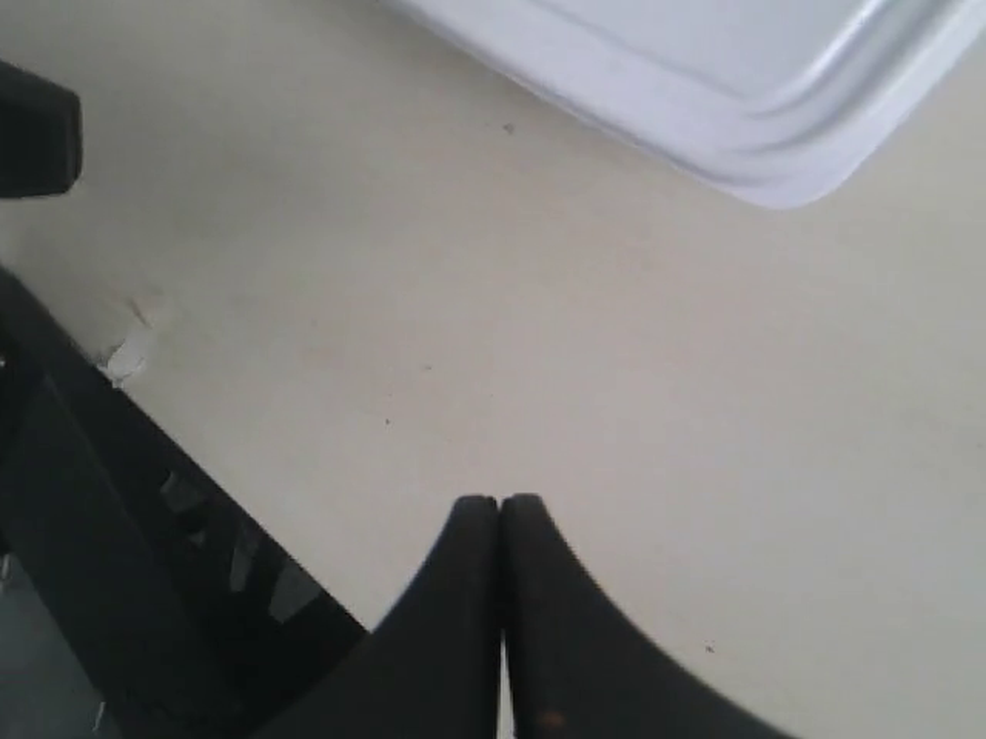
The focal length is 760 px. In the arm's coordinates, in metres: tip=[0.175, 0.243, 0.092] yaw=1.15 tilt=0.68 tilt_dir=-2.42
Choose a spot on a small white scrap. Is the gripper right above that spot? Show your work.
Small white scrap: at (127, 356)
Spot straight below the gripper: (732, 434)
Offset right in the picture ≈ -0.306 m
Offset up in the picture ≈ -0.003 m
Picture right, in the arm's axes = (cos(yaw), sin(yaw)) = (cos(1.15), sin(1.15)) = (0.408, 0.913)
Picture up, in the arm's axes = (-sin(yaw), cos(yaw)) = (-0.913, 0.408)
Move = offset right × picture right + offset up × picture up = -0.306 × (0.408, 0.913) + (-0.003) × (-0.913, 0.408) = (-0.122, -0.281) m
Target = tip + move = (0.175, 0.243) + (-0.122, -0.281) = (0.053, -0.038) m
Length of the move = √((-0.122)² + (-0.281)²) = 0.306 m
Lined up (within 0.02 m)? 0.306 ≥ 0.02, so no
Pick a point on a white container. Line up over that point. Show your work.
White container: at (726, 79)
Spot straight below the gripper: (732, 434)
Offset right in the picture ≈ 0.010 m
Offset up in the picture ≈ 0.086 m
Picture right, in the arm's axes = (cos(yaw), sin(yaw)) = (cos(1.15), sin(1.15)) = (0.408, 0.913)
Picture up, in the arm's axes = (-sin(yaw), cos(yaw)) = (-0.913, 0.408)
Move = offset right × picture right + offset up × picture up = 0.010 × (0.408, 0.913) + 0.086 × (-0.913, 0.408) = (-0.074, 0.044) m
Target = tip + move = (0.175, 0.243) + (-0.074, 0.044) = (0.101, 0.287) m
Length of the move = √((-0.074)² + 0.044²) = 0.086 m
Already lined up (within 0.02 m)? 0.086 ≥ 0.02, so no
